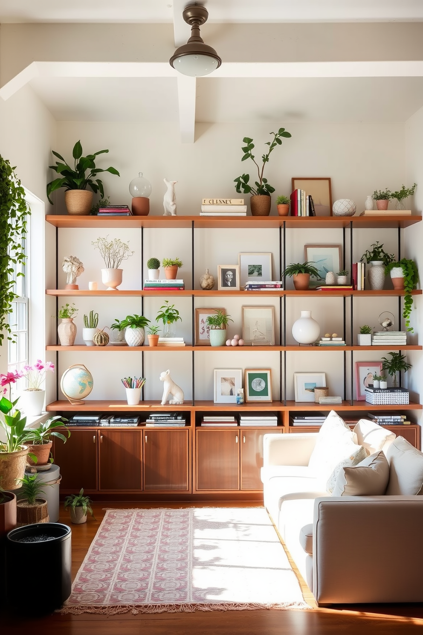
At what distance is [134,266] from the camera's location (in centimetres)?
491

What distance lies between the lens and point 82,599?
2.90 m

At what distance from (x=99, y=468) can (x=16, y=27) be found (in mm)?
3295

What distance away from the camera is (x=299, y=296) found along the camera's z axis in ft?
16.2

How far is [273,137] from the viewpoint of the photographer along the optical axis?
16.2 ft

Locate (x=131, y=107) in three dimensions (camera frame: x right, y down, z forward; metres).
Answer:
(-0.69, -1.80, 4.54)

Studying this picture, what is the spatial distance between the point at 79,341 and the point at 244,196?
2027 millimetres

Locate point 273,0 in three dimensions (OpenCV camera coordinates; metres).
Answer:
(0.35, -1.79, 3.00)

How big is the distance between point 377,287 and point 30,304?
9.96 feet

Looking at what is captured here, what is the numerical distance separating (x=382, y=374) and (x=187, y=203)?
7.88 ft

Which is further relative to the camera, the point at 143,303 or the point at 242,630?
the point at 143,303

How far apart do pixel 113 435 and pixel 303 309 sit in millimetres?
2053

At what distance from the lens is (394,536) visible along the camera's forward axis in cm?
276

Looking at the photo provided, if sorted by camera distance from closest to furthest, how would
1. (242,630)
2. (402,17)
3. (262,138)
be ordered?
(242,630) → (402,17) → (262,138)

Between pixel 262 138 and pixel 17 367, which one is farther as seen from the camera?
pixel 262 138

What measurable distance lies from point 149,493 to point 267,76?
334 centimetres

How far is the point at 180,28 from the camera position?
3.07 m

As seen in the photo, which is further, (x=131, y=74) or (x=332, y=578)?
(x=131, y=74)

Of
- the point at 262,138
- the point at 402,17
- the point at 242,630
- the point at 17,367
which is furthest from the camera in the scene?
the point at 262,138

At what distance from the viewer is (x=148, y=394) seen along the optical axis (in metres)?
4.91

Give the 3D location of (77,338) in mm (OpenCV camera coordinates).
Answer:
(-1240, 195, 4906)

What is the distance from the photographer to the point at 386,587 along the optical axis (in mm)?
2773

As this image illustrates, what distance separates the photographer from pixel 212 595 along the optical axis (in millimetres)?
2941
